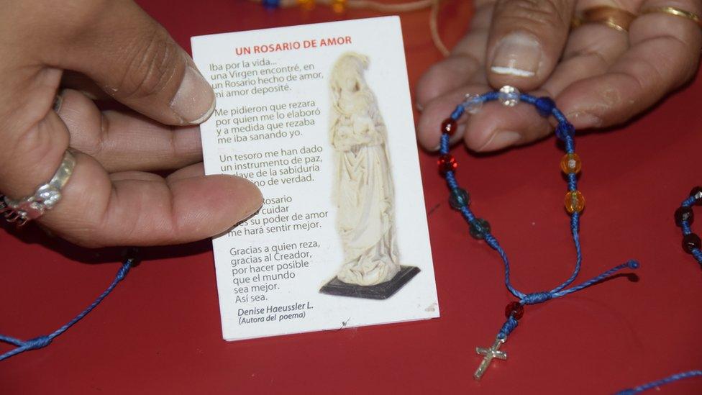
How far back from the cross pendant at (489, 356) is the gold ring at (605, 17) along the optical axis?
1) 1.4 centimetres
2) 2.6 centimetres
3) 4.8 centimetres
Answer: 3) 4.8 centimetres
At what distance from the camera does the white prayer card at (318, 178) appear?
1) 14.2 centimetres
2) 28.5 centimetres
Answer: 2) 28.5 centimetres
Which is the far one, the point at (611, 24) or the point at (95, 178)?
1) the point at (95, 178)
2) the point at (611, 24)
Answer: 2) the point at (611, 24)
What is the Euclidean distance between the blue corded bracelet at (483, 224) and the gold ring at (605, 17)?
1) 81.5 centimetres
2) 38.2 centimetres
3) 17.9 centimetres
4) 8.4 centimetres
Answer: 4) 8.4 centimetres
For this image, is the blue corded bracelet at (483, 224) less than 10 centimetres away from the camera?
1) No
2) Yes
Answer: 1) No
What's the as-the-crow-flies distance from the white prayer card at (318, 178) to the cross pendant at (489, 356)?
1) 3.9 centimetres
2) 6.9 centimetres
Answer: 2) 6.9 centimetres
